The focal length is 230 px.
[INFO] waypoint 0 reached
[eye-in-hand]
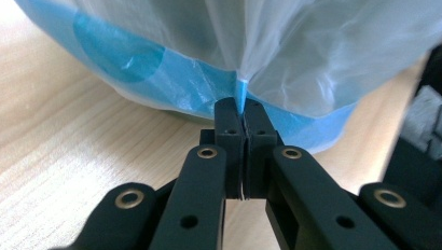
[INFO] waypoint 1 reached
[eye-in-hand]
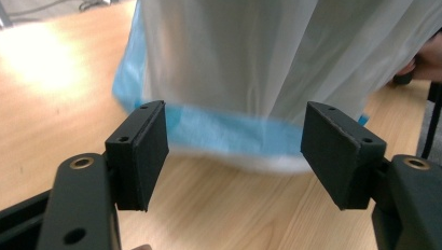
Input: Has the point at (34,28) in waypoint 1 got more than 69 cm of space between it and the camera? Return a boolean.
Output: false
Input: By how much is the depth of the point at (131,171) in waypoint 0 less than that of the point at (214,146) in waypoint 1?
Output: 8.7 cm
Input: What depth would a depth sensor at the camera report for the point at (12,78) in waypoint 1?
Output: ~30.2 cm
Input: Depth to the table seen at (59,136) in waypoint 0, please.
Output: ~14.8 cm
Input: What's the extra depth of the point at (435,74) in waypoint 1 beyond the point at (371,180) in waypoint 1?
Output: ~27.2 cm
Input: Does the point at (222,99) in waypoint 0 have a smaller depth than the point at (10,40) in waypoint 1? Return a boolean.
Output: true
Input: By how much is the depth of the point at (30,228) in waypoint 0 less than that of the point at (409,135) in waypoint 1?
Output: 19.2 cm
